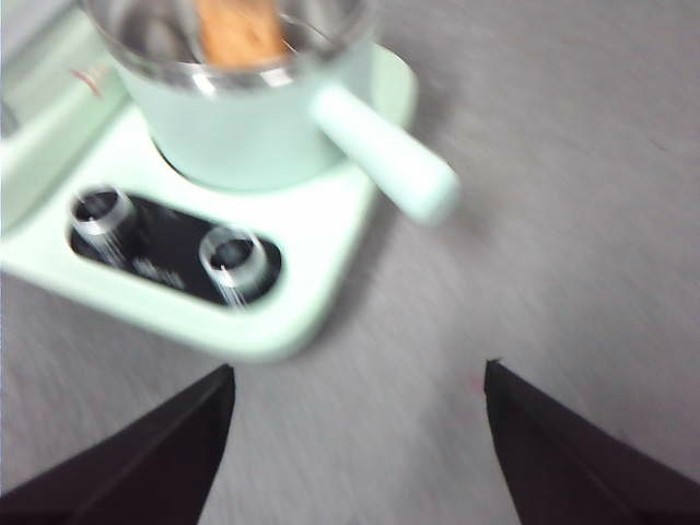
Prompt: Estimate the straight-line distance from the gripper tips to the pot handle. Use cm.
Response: 13.6 cm

